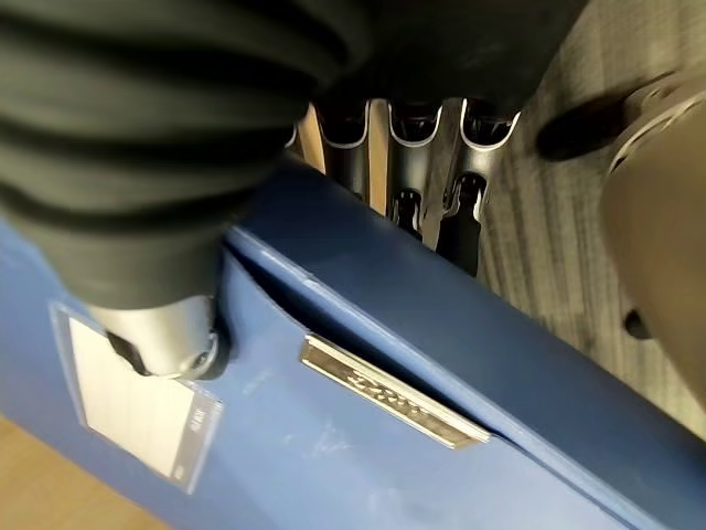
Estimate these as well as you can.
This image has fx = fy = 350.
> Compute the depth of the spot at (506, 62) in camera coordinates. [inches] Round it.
3 in
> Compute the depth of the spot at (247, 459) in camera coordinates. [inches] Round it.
5 in
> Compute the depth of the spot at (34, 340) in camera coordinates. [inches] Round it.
5 in
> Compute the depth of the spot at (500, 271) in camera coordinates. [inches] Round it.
28 in
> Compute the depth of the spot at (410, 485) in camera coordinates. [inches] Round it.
4 in
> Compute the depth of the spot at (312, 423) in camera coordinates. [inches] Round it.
4 in
